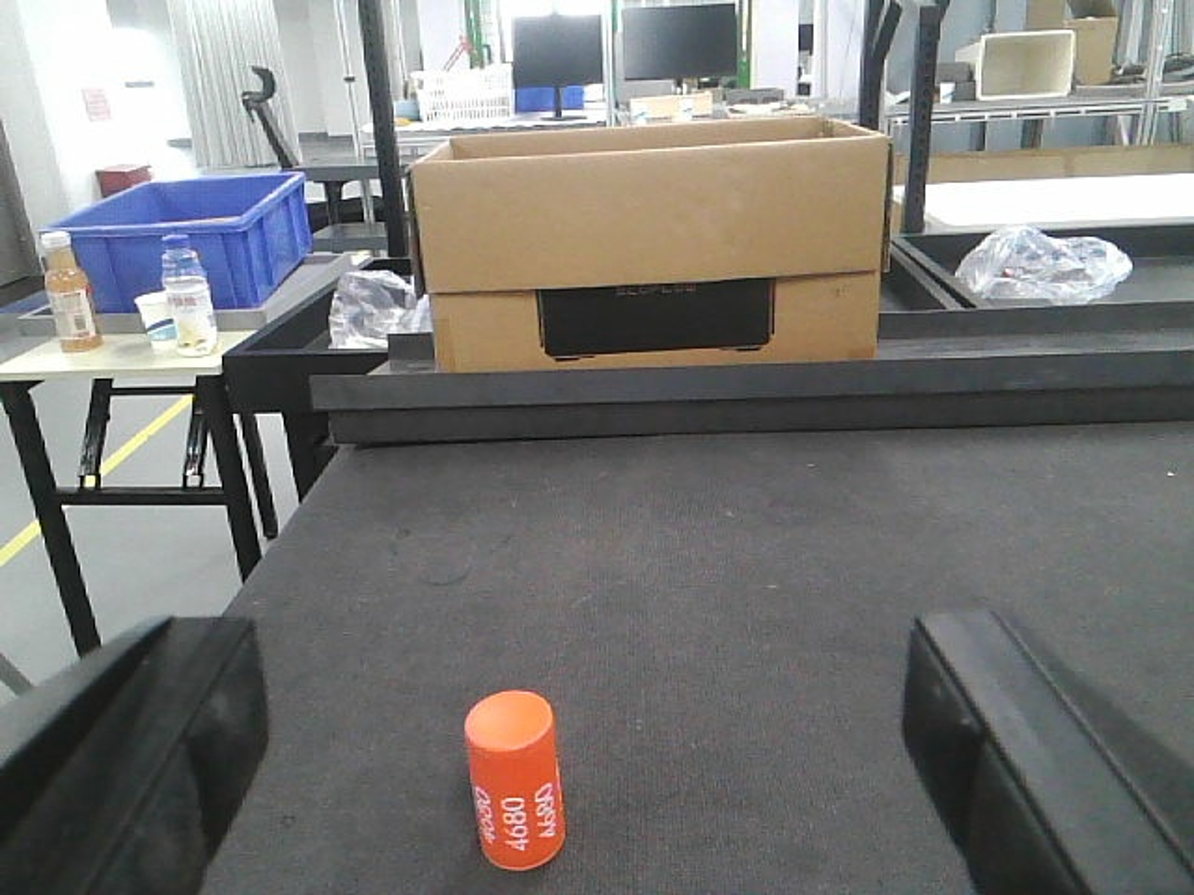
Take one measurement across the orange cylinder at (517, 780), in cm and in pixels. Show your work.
Actual size ≈ 4.3 cm
Edges: (472, 786), (559, 775)
Apparent size = √((559 − 472)² + (786 − 775)²) = 88 px
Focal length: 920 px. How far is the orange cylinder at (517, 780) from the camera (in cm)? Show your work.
Distance from the camera = focal length × actual size / apparent size = 920 × 4.3 / 88 = 45.0 cm
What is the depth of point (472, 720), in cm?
46.3
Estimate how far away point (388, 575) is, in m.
0.748
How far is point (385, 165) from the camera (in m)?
1.920
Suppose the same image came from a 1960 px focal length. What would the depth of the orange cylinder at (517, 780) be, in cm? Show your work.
Distance from the camera = focal length × actual size / apparent size = 1960 × 4.3 / 88 = 95.8 cm
